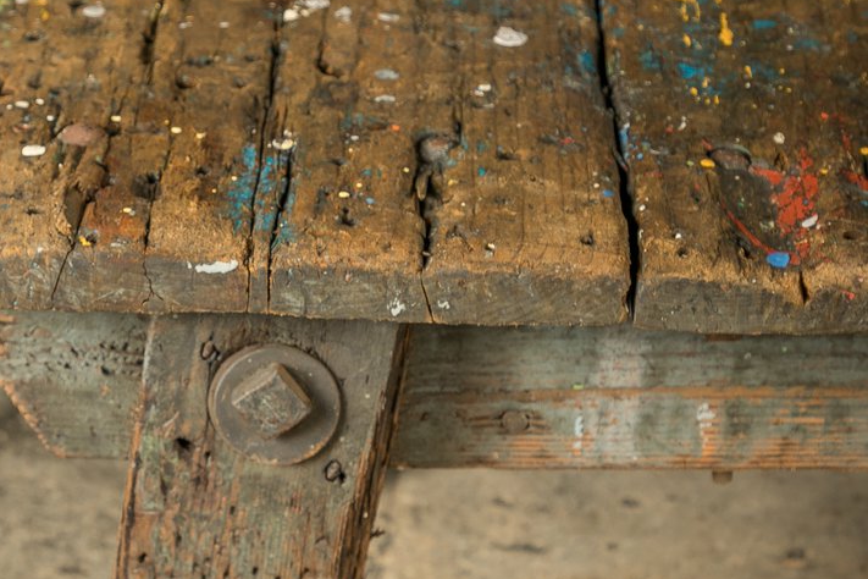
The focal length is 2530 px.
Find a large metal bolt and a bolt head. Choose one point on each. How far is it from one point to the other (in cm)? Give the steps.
Large metal bolt: at (275, 403), depth ≈ 93.8 cm
Bolt head: at (271, 401), depth ≈ 93.8 cm
Gap across the image ≈ 0.2 cm
Depth gap = 93.8 − 93.8 = 0.0 cm
Distance = √(gap across the image² + depth gap²) = √(0.2² + 0.0²) = 0.2 cm
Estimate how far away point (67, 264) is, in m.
0.916
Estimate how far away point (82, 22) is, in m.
1.017
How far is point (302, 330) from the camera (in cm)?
95.1
